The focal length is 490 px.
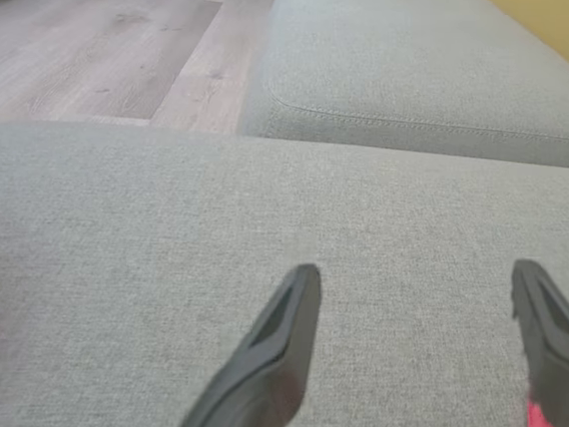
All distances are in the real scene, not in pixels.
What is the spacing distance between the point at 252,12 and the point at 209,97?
984 millimetres

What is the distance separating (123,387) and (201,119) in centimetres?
115.0

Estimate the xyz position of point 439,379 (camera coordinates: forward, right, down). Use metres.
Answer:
(0.209, 0.068, 0.075)

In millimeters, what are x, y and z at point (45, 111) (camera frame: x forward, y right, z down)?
(1293, -532, -232)

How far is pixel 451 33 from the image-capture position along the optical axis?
0.785 metres

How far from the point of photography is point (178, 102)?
1.392 metres

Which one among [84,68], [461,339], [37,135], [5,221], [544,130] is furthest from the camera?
[84,68]

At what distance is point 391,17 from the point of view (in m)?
0.830

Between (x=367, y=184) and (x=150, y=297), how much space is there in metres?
0.169

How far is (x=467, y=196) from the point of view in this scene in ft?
1.130

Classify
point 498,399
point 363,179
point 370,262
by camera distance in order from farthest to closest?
point 363,179
point 370,262
point 498,399

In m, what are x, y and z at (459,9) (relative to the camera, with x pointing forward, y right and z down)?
(0.966, 0.353, -0.423)

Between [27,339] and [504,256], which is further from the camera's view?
[504,256]

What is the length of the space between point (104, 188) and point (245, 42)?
163.4cm

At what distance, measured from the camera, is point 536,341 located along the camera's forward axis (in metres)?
0.085

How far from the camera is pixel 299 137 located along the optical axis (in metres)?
0.582

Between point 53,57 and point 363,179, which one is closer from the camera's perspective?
point 363,179

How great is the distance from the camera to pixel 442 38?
2.443 feet

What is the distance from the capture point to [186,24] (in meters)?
1.975

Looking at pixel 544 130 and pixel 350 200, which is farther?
pixel 544 130

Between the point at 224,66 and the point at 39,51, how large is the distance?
20.17 inches

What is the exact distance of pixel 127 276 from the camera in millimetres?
272
